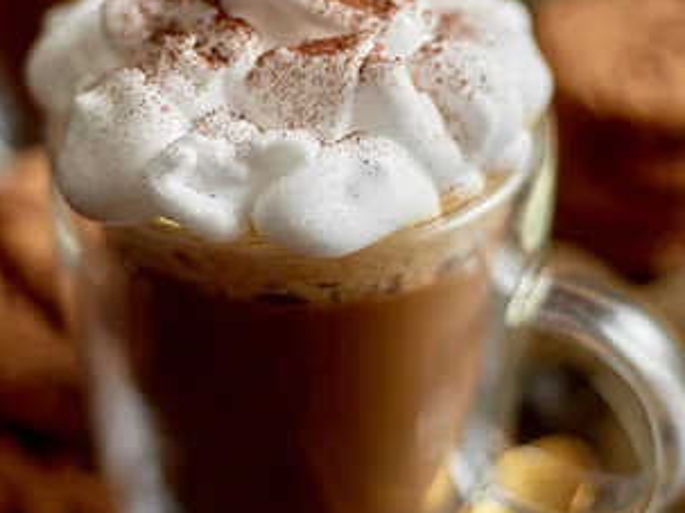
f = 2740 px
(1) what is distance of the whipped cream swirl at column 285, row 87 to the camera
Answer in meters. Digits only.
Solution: 0.448
